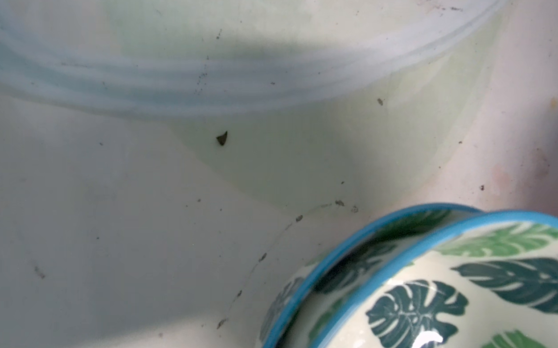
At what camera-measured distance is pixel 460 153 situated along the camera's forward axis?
16.3 centimetres

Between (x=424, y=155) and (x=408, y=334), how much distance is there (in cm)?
7.9

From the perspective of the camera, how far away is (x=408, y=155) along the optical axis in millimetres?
150

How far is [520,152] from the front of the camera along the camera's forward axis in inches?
7.17

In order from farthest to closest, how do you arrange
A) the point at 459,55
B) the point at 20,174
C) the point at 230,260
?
the point at 459,55 → the point at 230,260 → the point at 20,174

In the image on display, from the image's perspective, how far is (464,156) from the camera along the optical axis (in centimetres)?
16.5

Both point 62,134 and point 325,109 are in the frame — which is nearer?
point 62,134

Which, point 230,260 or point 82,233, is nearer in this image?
point 82,233

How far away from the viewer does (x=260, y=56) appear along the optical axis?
119 millimetres

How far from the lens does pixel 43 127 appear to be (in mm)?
91

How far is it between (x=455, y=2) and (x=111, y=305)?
0.646 ft

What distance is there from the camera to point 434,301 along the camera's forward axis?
124mm

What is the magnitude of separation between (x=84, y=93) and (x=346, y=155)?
10.3 centimetres

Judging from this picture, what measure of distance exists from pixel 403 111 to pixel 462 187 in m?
0.055

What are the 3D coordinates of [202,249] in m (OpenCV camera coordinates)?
(-0.030, 0.028, 0.112)

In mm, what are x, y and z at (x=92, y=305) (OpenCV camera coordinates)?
(-65, 43, 97)

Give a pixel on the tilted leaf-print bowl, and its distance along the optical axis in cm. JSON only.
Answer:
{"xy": [465, 332], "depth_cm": 12.0}

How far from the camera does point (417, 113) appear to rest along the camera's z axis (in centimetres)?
15.1
